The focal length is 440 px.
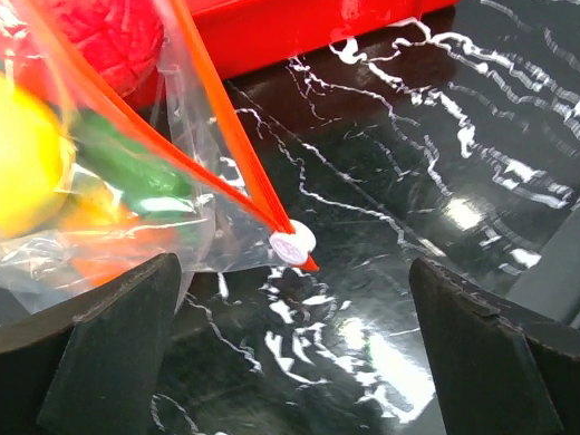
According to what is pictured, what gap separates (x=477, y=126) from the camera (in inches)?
10.97

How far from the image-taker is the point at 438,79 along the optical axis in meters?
0.294

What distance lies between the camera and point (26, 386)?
6.8 cm

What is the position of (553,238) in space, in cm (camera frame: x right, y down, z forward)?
(15.5, 1.2, 25.0)

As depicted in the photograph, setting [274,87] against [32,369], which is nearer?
[32,369]

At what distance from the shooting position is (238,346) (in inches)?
9.43

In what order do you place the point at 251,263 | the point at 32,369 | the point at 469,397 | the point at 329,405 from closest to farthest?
the point at 32,369 → the point at 469,397 → the point at 329,405 → the point at 251,263

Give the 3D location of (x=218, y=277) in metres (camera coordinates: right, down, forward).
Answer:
(-0.042, 0.035, 0.254)

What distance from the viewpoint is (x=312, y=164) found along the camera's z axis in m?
0.277

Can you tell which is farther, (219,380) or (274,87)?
(274,87)

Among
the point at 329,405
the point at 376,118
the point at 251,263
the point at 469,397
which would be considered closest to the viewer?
the point at 469,397

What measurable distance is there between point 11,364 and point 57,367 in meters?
0.012

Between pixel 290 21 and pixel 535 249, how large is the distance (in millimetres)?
199

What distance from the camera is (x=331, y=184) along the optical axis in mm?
271

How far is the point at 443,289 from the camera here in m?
0.118

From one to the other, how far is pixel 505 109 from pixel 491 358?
244 millimetres

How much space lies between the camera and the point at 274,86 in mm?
301

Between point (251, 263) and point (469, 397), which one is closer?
point (469, 397)

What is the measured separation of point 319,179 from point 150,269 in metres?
0.162

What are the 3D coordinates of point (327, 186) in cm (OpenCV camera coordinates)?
(2.3, -1.9, 27.1)

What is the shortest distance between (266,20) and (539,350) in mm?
237

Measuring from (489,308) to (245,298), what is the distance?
169 millimetres

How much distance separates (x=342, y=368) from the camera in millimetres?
231
